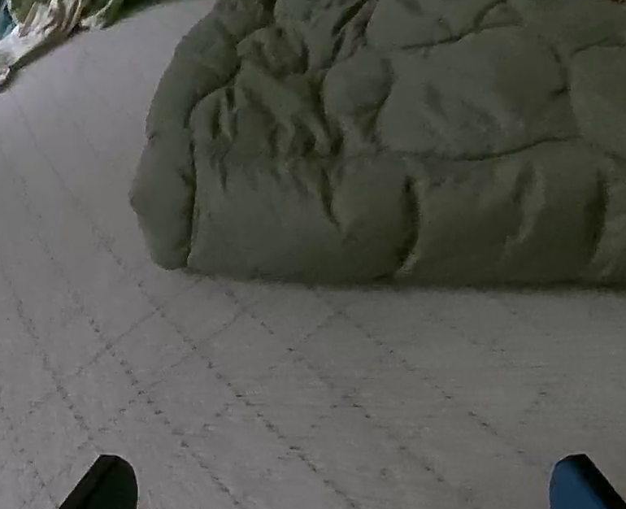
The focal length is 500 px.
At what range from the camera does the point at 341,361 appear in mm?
236

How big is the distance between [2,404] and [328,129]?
221 millimetres

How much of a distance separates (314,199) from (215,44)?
0.166m

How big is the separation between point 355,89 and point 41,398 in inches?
9.06

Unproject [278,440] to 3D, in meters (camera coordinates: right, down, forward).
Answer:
(-0.016, 0.081, 0.210)

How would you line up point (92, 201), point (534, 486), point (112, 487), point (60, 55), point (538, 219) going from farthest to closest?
point (60, 55)
point (92, 201)
point (538, 219)
point (534, 486)
point (112, 487)

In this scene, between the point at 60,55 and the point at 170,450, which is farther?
the point at 60,55

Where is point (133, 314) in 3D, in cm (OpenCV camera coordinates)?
(-9.8, 3.1, 25.9)

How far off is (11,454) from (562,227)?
29.2cm

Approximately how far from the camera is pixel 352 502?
190 mm

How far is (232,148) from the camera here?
229 mm

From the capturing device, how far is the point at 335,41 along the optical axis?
30.3cm

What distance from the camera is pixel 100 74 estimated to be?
0.493 metres

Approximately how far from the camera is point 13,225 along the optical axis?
1.054 ft

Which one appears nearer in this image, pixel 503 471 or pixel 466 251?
pixel 503 471

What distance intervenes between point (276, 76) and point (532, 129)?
14.4 cm

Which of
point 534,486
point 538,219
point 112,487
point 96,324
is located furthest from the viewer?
point 96,324

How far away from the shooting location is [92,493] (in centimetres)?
8.5

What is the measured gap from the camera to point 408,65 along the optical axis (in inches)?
10.28

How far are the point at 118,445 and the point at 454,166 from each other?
0.658 feet

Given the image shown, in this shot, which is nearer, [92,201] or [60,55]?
[92,201]

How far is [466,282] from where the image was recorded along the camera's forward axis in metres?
0.247

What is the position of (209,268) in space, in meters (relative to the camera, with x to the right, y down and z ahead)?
(-0.053, 0.007, 0.251)
